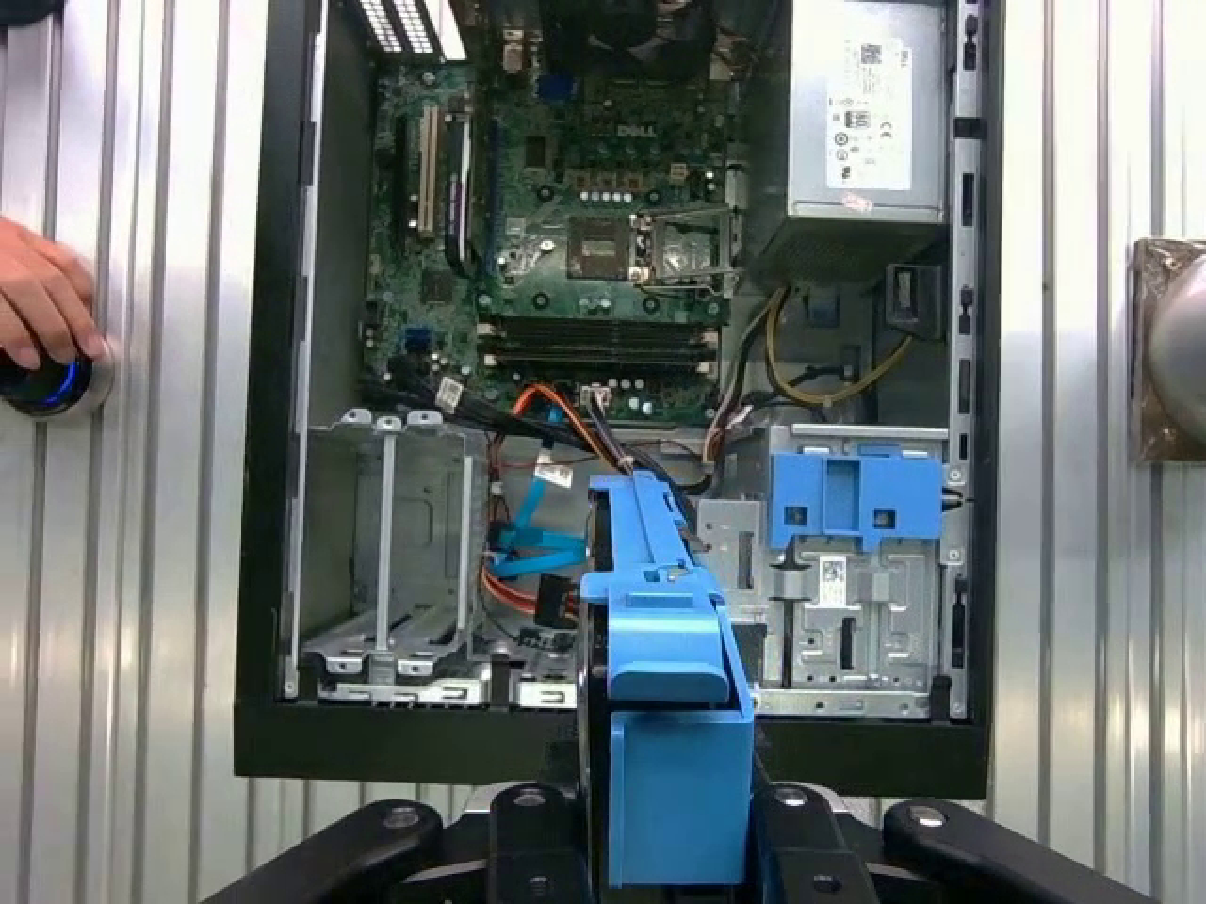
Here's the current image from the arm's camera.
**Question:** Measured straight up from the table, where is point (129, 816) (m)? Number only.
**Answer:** 0.000

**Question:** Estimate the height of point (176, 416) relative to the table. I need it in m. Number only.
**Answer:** 0.000

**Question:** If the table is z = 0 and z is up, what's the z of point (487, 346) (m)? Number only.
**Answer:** 0.036

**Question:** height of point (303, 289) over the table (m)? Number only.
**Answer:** 0.172

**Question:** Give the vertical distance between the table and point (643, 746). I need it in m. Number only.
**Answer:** 0.421

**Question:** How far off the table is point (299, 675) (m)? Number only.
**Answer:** 0.171

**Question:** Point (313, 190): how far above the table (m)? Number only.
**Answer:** 0.172

